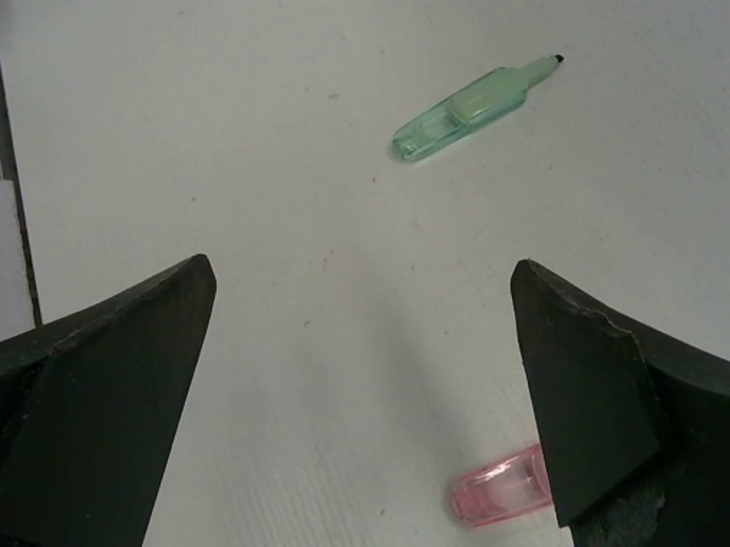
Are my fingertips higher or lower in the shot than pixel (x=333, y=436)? higher
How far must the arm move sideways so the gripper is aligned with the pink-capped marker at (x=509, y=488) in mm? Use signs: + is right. +61
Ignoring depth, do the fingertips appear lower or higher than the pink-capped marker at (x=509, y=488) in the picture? higher
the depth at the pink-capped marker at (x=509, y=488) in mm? 243
